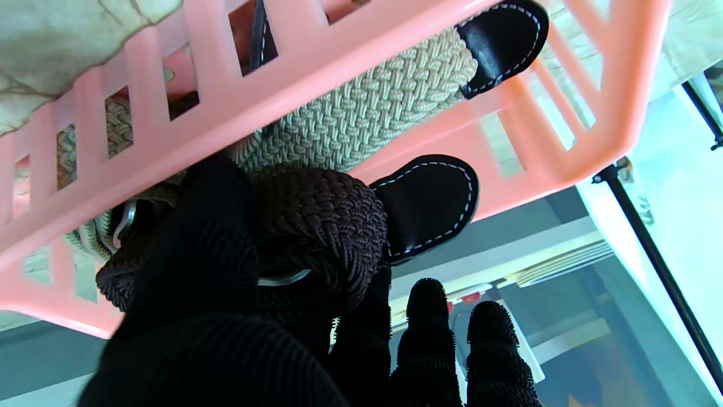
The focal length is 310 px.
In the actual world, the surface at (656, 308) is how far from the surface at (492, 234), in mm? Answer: 307 mm
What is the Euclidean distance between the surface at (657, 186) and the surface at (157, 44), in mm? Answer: 1551 mm
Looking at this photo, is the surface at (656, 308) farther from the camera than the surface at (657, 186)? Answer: nope
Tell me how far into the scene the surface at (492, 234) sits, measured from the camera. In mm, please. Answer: 562 mm
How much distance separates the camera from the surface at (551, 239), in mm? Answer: 572 mm
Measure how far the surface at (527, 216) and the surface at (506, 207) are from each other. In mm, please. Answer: 492 mm
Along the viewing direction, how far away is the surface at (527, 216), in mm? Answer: 584 mm
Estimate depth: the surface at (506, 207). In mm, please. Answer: 161 mm
